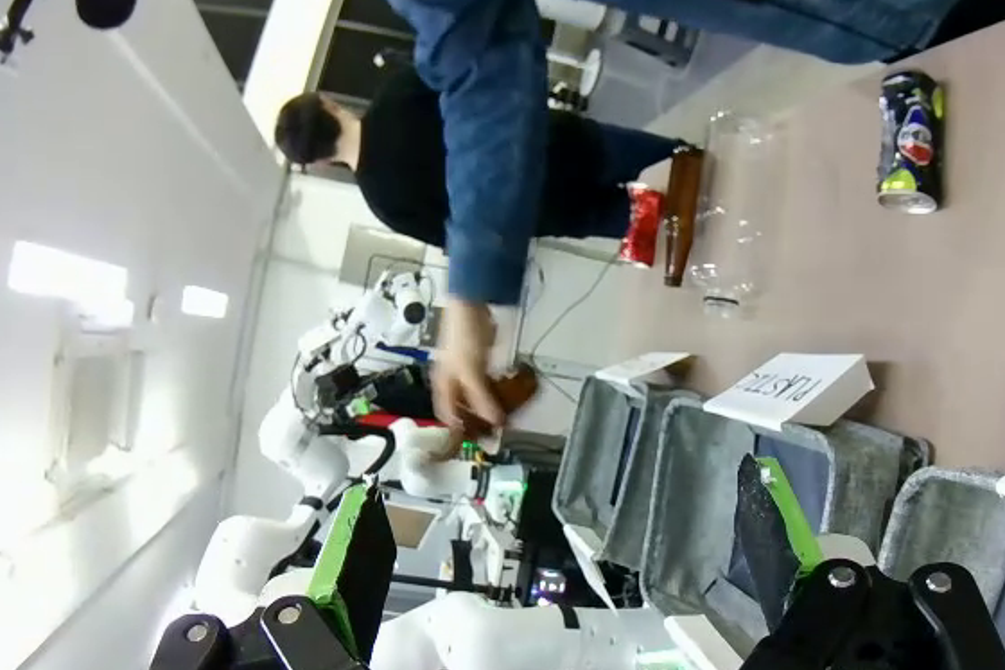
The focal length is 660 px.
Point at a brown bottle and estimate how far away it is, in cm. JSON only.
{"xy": [681, 214], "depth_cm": 86.4}
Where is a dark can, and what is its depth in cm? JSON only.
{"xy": [912, 101], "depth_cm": 43.8}
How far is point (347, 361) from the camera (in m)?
1.066
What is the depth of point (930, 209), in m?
0.452
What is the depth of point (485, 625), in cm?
86.3
